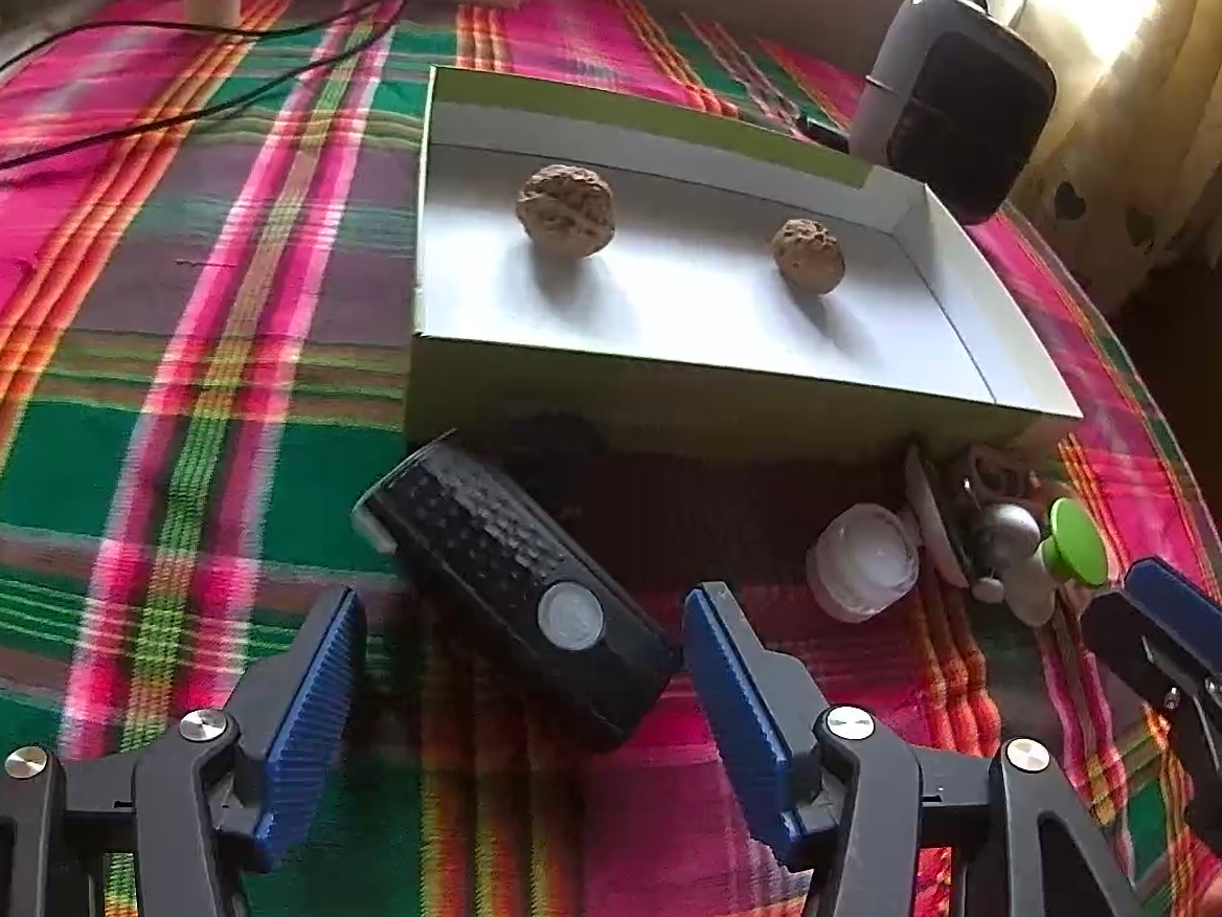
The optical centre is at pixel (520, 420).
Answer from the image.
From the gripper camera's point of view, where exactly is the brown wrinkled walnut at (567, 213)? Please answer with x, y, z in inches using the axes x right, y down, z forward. (0.5, -2.6, 7.4)
